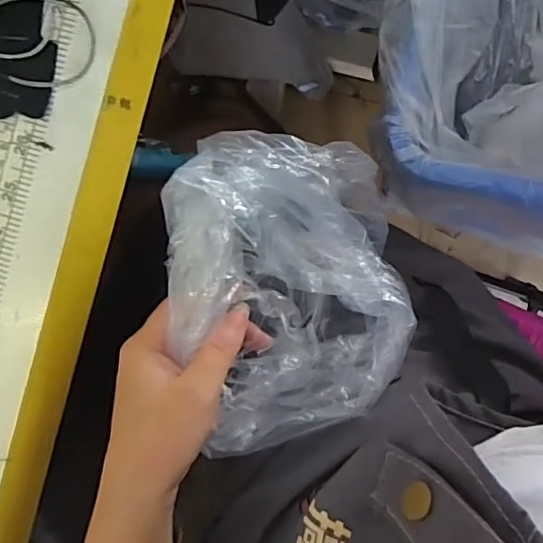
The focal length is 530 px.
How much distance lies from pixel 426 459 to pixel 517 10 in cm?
41.7

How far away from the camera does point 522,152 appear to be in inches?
17.54

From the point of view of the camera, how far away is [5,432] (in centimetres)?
31.8

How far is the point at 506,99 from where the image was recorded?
45.5 cm

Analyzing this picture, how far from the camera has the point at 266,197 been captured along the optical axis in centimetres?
30.8

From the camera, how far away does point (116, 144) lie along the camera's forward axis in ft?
1.03

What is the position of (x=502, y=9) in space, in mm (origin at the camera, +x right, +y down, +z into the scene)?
(211, -237, 439)

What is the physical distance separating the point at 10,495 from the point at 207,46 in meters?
0.55

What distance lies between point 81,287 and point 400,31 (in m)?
0.30

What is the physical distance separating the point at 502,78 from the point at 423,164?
144 mm

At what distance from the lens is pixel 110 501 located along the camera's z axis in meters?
0.29

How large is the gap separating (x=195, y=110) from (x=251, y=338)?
65.1cm

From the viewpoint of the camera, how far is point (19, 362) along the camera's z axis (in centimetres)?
31.3

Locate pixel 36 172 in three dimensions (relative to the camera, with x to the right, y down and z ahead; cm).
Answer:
(-11.9, -5.4, 30.8)

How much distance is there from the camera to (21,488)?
1.112ft

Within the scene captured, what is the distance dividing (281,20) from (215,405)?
1.933 feet

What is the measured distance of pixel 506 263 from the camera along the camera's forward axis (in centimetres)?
92.1

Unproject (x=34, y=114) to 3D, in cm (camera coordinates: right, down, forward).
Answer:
(-11.8, -8.3, 30.1)
